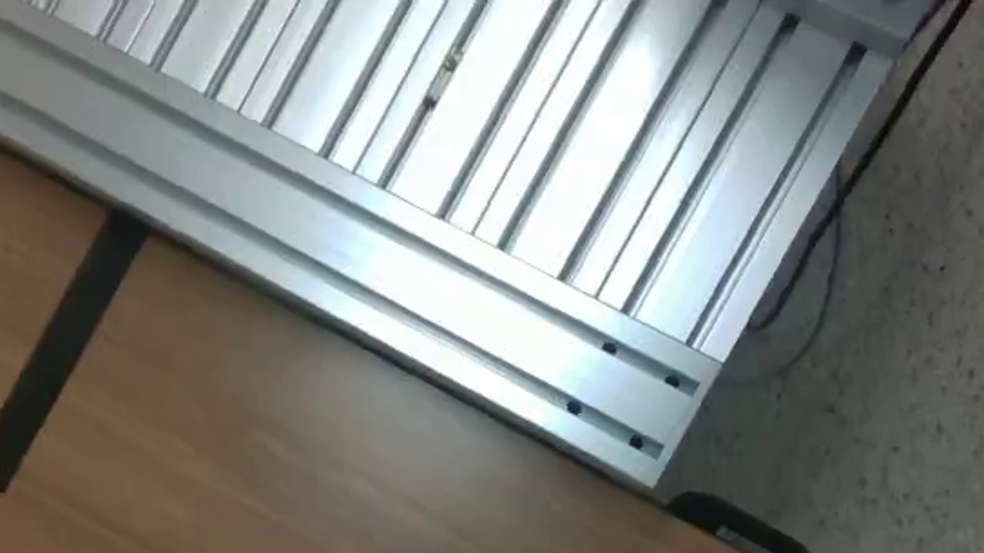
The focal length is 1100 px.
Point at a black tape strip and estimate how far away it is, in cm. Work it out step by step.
Location: (49, 354)
Edge pixels: (37, 345), (75, 366)
Apparent size = √((75 - 37)² + (366 - 345)²) = 43 px
Physical size ≈ 2.2 cm
Distance = focal length · physical size / apparent size = 1100 · 2.2 / 43 = 56.3 cm
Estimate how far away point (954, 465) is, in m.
1.216
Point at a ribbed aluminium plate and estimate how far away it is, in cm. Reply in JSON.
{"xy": [459, 162], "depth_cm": 49.8}
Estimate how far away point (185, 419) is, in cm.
54.8
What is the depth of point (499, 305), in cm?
47.4
